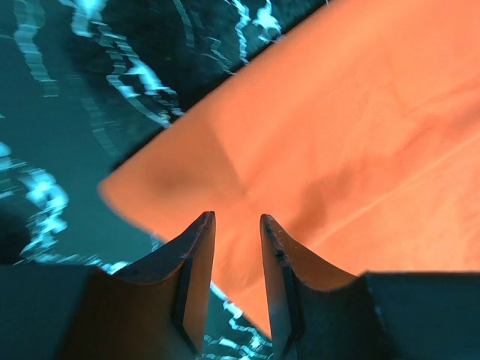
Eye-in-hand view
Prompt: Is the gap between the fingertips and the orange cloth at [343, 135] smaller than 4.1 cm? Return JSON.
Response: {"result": false}

